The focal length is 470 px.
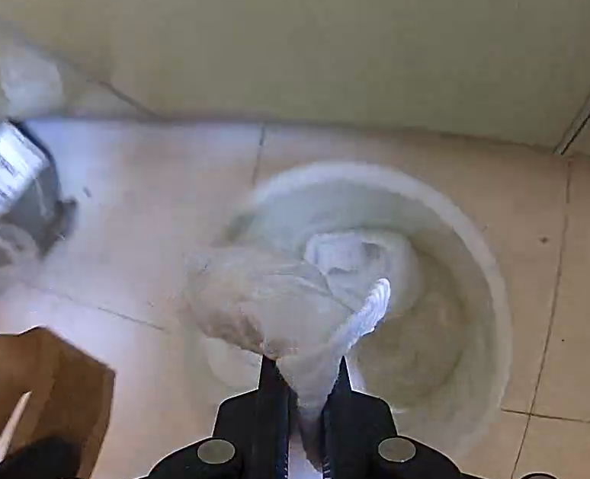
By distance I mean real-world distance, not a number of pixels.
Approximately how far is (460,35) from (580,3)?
4.4cm

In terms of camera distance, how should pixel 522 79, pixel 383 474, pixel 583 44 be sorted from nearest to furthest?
pixel 383 474 < pixel 583 44 < pixel 522 79

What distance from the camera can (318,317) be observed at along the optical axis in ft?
0.35

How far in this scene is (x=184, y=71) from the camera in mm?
214

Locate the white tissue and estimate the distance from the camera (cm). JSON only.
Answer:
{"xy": [276, 297], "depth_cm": 11.3}

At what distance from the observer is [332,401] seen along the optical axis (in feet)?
0.30

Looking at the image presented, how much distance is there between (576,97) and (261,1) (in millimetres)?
123

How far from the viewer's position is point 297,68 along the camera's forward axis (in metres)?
0.19

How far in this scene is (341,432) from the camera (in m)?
0.08

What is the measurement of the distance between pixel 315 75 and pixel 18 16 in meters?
0.14

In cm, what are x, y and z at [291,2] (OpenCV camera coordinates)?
(-0.1, -7.7, 13.9)

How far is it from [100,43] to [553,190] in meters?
0.27

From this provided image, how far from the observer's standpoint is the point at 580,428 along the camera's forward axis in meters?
0.24

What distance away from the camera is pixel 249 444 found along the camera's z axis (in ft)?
0.26

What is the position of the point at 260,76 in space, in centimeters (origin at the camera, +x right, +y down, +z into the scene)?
(-1.6, -7.5, 20.6)

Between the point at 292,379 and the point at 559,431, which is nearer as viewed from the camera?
the point at 292,379

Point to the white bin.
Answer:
(466, 259)

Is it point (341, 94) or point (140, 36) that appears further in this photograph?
point (341, 94)

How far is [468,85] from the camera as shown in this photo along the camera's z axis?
17.1 centimetres
